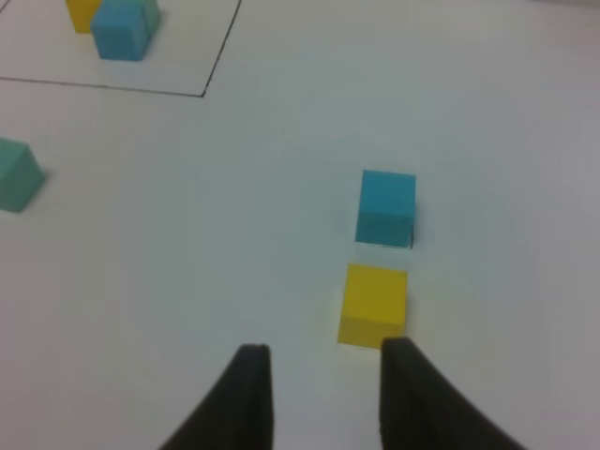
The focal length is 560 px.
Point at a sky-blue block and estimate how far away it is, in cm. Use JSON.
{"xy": [388, 203], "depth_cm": 41.4}
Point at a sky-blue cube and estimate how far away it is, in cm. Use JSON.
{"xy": [119, 28], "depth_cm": 55.4}
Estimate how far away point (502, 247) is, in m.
0.435
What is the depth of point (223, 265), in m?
0.429
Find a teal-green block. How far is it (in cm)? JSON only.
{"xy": [22, 177], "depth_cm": 45.5}
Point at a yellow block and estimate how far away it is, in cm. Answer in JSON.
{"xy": [373, 309], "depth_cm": 36.1}
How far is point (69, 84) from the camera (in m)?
0.573
